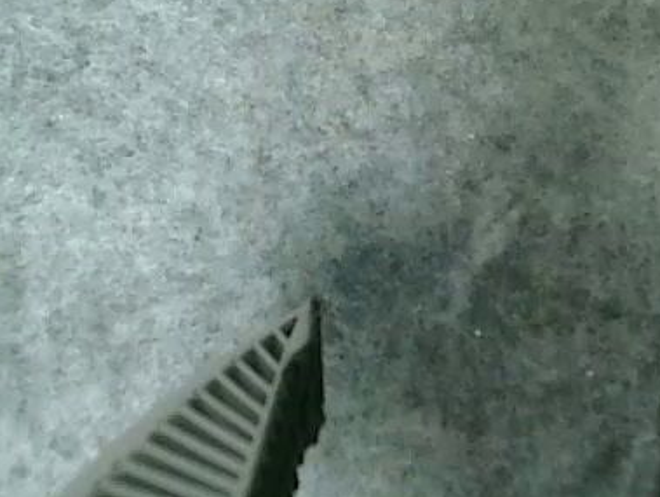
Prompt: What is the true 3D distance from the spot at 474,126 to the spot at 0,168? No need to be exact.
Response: 79 mm.

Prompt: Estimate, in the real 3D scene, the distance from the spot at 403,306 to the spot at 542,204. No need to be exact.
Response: 29 mm.

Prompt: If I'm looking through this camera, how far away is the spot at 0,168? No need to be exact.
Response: 136 mm.

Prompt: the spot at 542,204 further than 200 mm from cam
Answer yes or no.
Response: No.

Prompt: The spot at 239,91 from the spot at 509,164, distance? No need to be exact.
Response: 47 mm.

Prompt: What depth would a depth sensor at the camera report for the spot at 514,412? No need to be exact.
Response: 131 mm.

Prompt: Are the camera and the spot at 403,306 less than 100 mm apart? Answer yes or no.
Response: No.

